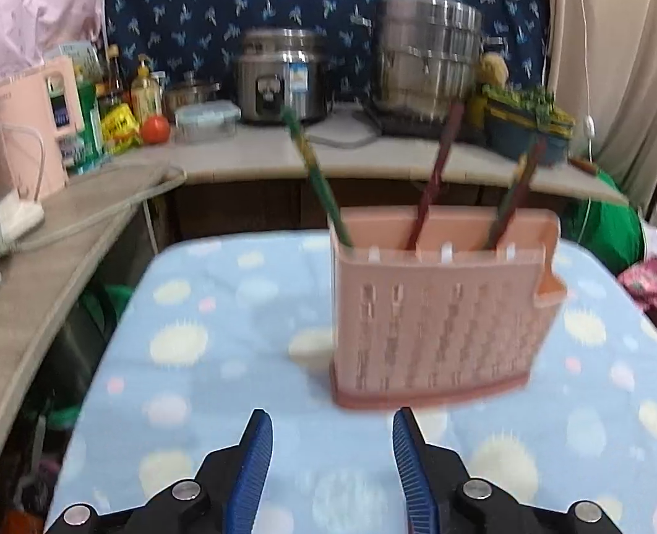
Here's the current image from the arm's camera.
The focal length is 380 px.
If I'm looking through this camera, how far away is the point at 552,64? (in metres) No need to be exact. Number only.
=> 0.96
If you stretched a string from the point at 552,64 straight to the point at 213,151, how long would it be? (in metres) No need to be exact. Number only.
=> 1.07
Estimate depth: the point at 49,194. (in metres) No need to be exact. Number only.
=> 0.54
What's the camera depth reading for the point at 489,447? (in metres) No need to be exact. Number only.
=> 0.25
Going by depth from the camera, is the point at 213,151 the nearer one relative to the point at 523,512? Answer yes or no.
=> no
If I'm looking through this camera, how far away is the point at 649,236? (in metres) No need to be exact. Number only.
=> 0.91
